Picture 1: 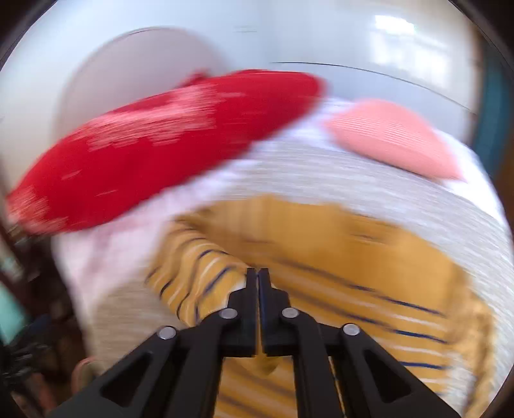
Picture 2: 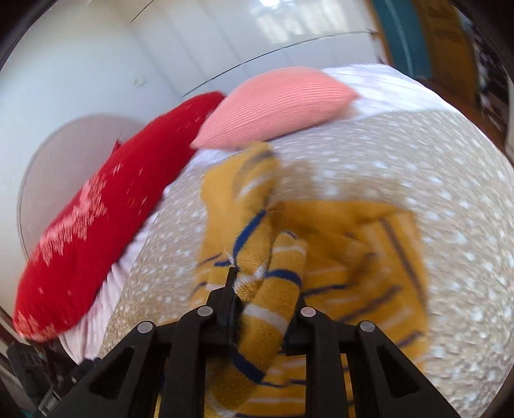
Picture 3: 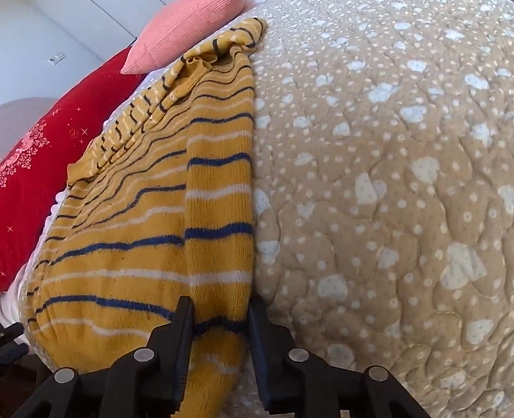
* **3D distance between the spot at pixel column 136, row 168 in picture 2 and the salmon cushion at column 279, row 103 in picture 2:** 40.7 cm.
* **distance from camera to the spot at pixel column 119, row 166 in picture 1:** 34.5 cm.
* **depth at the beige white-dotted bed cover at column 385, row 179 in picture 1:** 40.1 cm.
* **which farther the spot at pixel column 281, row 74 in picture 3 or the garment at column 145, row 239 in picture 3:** The spot at pixel column 281, row 74 in picture 3.
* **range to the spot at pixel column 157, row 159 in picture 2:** 52.1 cm.
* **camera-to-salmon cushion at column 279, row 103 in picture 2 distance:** 34.0 cm.
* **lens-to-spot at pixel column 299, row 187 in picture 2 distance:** 29.1 cm.
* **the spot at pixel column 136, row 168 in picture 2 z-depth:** 46.4 cm.
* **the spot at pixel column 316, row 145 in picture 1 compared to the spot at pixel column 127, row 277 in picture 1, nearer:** The spot at pixel column 127, row 277 in picture 1.
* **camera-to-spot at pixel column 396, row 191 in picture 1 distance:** 36.9 cm.
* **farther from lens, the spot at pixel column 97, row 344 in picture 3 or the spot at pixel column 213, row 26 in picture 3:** The spot at pixel column 213, row 26 in picture 3.
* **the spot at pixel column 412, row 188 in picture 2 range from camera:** 19.2 cm.
